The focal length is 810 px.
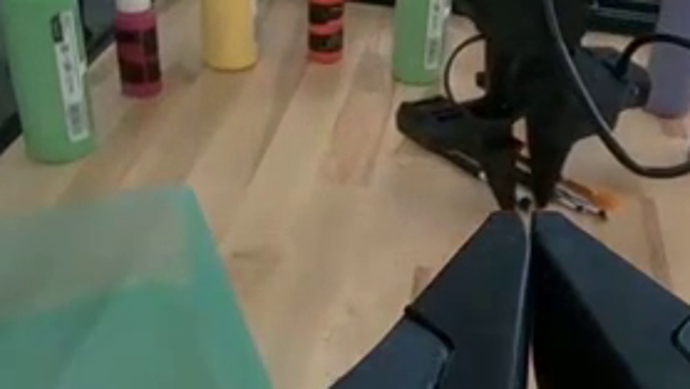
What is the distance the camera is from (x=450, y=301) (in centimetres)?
7.8

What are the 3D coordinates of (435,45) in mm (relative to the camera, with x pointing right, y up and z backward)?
(83, 135, -722)

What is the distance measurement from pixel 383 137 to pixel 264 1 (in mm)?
286

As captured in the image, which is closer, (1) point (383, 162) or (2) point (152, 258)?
(2) point (152, 258)

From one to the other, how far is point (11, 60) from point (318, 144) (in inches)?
8.90

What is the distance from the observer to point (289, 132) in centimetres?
67.3

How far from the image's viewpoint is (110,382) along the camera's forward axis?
0.471 metres

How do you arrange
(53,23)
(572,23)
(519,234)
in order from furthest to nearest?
(53,23) → (572,23) → (519,234)

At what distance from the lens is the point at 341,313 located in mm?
513

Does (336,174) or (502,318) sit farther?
(336,174)

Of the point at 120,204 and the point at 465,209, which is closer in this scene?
the point at 120,204

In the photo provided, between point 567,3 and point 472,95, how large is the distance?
0.306 m

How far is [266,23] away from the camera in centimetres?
83.6

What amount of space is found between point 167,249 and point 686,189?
0.394m

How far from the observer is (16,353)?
0.487 metres

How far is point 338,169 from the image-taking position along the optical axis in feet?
2.078

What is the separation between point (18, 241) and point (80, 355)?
2.96 inches

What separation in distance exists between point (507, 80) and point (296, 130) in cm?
21.8

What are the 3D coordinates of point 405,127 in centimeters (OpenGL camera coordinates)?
(4.3, 4.6, -54.8)

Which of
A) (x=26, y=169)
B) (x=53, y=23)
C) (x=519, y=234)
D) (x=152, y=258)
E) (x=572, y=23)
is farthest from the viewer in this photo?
(x=26, y=169)

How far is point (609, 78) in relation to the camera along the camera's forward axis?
0.493 metres

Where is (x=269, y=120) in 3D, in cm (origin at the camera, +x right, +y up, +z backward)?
(-6.0, 6.3, -68.7)

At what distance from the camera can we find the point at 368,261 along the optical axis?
21.67 inches
